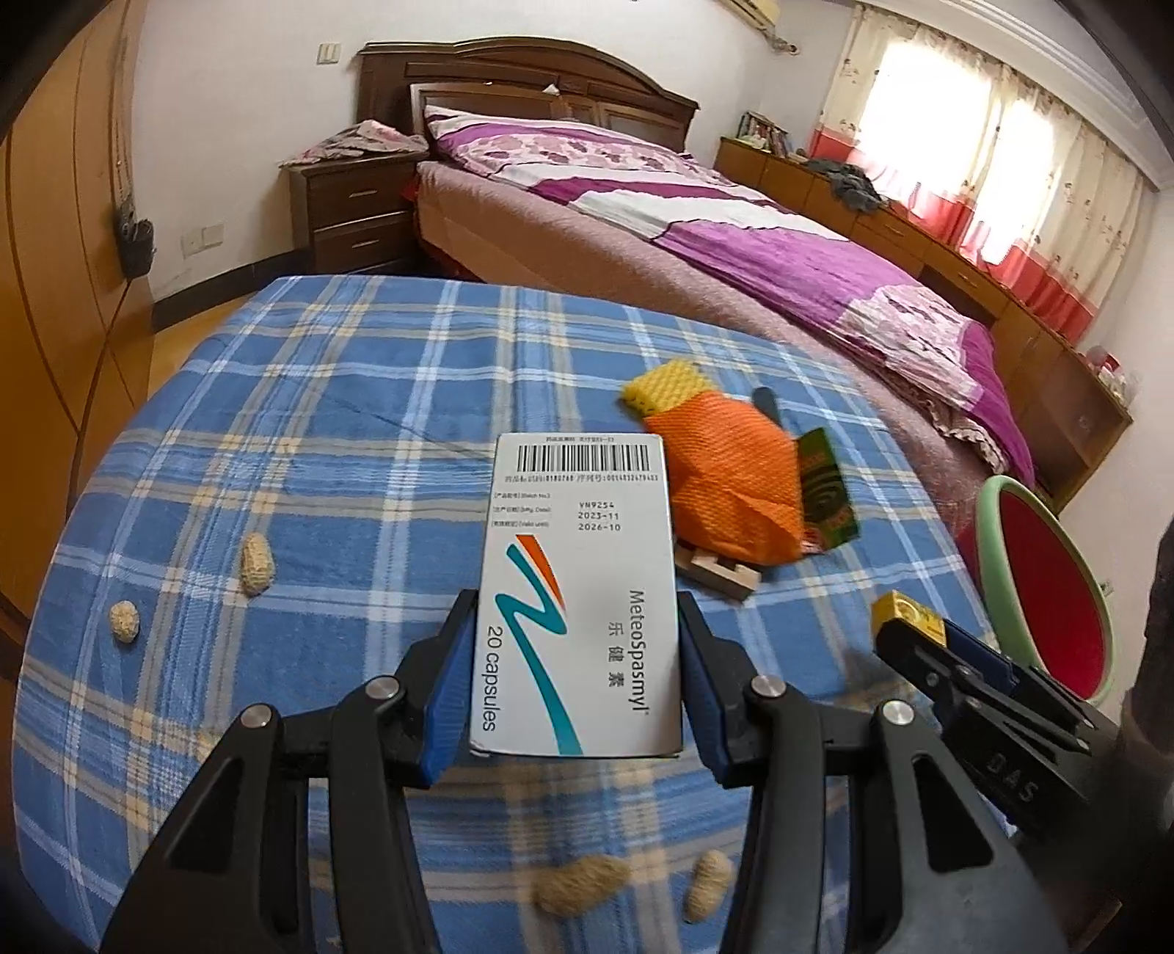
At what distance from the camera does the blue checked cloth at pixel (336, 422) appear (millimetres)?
214 millimetres

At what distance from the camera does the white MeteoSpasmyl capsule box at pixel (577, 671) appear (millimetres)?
97 millimetres

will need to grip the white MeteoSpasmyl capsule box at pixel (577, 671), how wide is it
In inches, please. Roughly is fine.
2 inches

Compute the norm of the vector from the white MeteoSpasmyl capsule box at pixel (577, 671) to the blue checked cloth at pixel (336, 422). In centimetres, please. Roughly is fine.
19 centimetres

